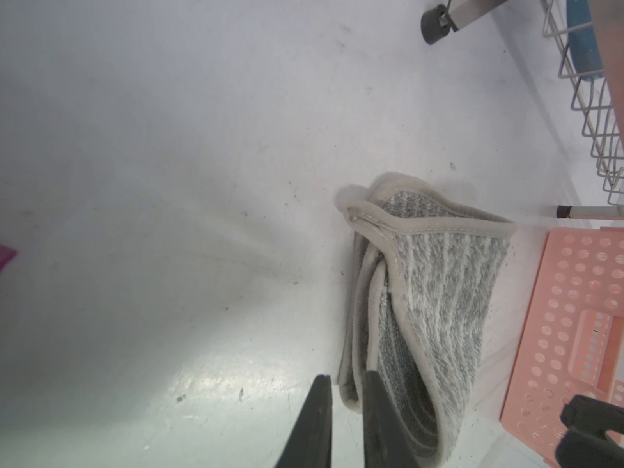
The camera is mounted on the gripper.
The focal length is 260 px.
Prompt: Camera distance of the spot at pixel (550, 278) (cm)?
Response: The spot at pixel (550, 278) sits about 29.3 centimetres away.

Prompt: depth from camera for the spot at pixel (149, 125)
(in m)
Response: The depth is 0.089 metres.

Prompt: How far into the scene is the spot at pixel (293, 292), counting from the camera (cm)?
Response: I'd say 12.6 centimetres.

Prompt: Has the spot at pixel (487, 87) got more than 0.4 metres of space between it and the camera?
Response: No.

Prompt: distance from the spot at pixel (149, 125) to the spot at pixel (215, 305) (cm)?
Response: Close to 6.5 centimetres.

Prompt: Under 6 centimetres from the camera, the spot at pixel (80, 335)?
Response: No.

